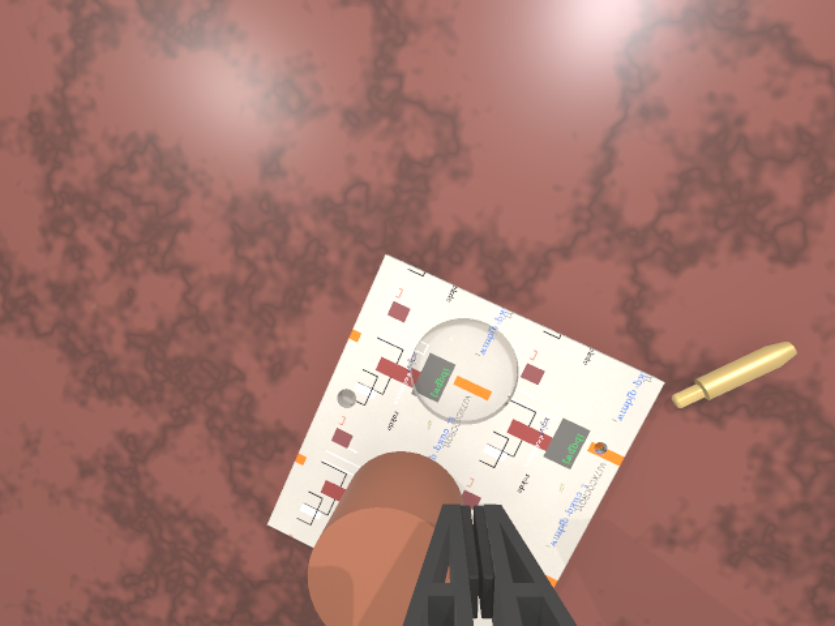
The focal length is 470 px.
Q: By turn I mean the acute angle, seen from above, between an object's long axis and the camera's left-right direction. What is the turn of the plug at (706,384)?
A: 29°.
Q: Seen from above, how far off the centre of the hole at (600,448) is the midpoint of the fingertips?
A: 0.05 m.
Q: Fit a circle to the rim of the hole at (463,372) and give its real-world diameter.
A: 0.04 m.
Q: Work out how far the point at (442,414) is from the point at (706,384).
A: 0.10 m.
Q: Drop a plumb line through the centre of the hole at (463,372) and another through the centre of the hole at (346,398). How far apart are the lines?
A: 0.05 m.
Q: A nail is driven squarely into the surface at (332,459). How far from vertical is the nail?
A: 0°.
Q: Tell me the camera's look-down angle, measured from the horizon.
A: 82°.
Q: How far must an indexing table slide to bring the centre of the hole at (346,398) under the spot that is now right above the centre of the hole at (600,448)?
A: 0.10 m.
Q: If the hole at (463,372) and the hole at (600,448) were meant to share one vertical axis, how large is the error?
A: 0.06 m.
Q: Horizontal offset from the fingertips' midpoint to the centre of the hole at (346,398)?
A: 0.05 m.
